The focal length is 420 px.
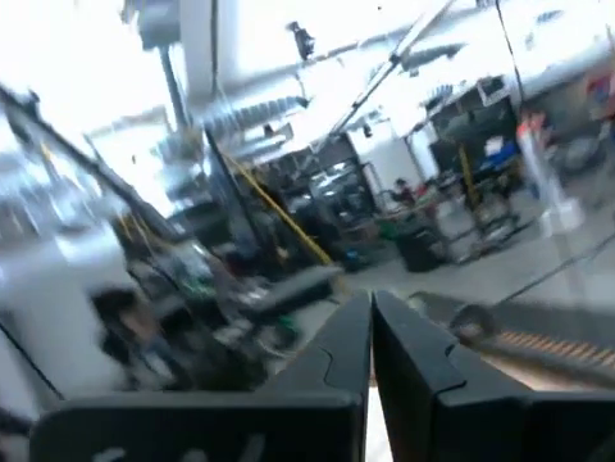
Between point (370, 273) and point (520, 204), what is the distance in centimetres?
216.0

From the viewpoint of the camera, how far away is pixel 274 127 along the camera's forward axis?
16.580ft

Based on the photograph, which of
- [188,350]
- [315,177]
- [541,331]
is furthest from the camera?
[315,177]

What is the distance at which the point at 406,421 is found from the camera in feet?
0.24

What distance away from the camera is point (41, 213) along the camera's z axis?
507.4 cm

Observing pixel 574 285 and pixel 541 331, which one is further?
pixel 574 285

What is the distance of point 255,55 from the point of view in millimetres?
4317

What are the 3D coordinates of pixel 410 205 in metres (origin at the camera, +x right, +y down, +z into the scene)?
(1.340, -0.322, 5.284)

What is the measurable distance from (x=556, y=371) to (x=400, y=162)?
494.8 cm

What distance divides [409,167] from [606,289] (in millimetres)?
3055

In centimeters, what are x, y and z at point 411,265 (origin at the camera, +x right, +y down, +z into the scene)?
(134.3, 43.6, 522.4)

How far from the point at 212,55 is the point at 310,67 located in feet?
4.41

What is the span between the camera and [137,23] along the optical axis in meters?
2.69

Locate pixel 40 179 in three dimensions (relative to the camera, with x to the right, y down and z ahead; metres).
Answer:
(-2.978, -0.579, 4.774)

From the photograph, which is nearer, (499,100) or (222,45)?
(222,45)

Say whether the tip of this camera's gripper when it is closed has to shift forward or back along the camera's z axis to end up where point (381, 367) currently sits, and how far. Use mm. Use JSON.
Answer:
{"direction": "back", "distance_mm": 20}

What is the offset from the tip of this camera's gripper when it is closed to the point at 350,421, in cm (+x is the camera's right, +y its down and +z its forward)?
(-1.4, -0.3, -7.4)

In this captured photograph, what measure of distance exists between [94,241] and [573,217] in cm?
547.0

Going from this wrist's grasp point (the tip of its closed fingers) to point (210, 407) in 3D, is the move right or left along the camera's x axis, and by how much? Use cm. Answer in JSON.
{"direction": "left", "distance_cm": 2.5}

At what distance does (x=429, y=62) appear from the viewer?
4860 mm

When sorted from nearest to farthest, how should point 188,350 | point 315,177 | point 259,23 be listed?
point 188,350 < point 259,23 < point 315,177

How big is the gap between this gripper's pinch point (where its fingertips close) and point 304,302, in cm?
111.1

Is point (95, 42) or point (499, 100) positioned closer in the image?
point (95, 42)

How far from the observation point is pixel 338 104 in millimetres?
5106

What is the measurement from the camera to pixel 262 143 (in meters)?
5.12

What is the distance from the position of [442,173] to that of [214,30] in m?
3.01

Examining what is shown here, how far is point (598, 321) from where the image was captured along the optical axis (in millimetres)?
2147
